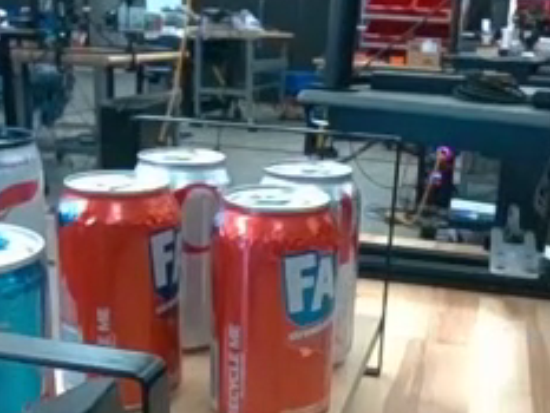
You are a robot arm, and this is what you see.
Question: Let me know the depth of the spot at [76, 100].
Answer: about 5.18 metres

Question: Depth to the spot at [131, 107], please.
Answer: about 4.82 metres

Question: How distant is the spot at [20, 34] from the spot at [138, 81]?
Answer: about 0.71 metres

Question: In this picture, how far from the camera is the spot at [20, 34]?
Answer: about 4.68 metres

